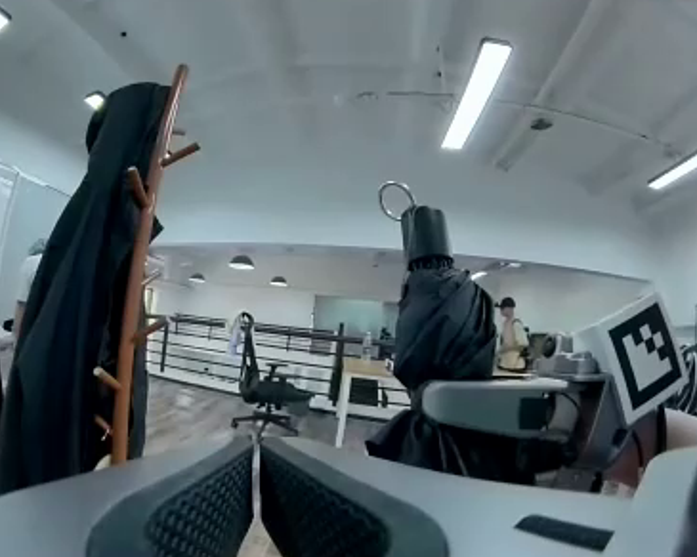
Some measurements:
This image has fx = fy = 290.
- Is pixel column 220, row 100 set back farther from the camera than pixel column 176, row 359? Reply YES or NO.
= NO
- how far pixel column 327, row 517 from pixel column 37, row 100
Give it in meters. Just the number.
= 4.30
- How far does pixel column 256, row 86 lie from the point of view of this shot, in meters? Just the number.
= 3.08
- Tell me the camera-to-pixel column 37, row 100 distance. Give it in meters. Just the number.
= 1.75
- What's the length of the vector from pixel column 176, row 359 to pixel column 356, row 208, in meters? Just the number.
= 3.58
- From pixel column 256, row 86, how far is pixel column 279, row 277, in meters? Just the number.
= 3.05
